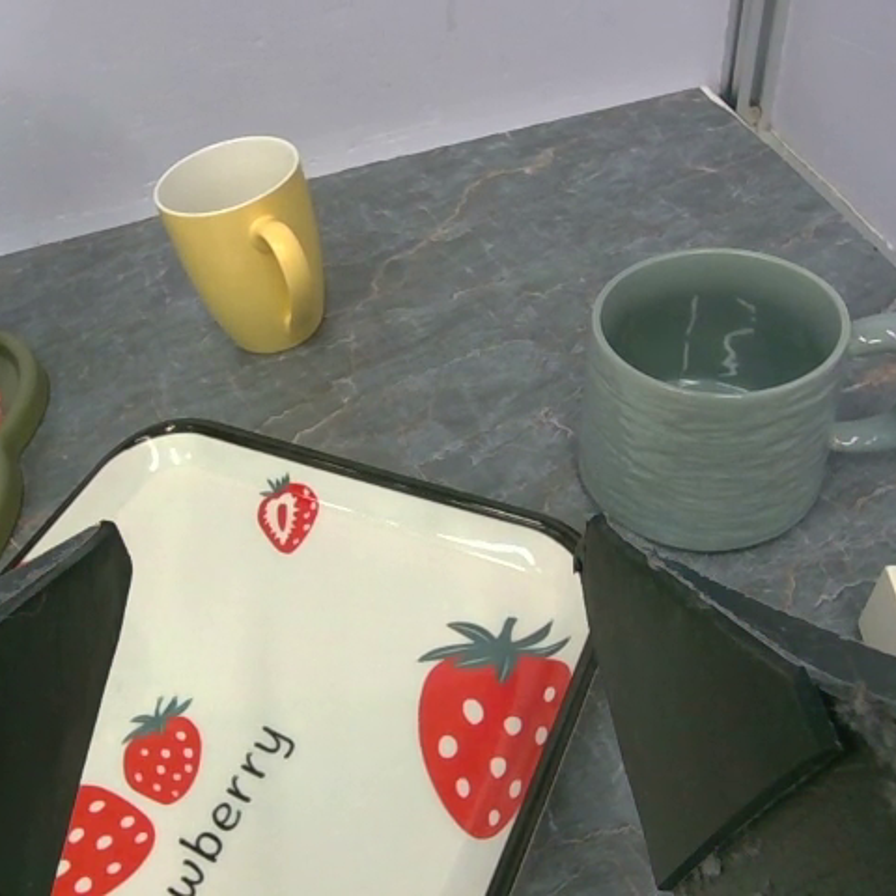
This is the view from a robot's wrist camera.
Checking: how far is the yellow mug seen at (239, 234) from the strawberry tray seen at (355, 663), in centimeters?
22 cm
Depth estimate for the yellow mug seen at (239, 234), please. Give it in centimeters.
40 cm
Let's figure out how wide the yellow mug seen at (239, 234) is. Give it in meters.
0.07 m
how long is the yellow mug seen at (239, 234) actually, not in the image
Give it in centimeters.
12 cm
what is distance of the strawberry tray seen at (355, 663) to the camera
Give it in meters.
0.33 m
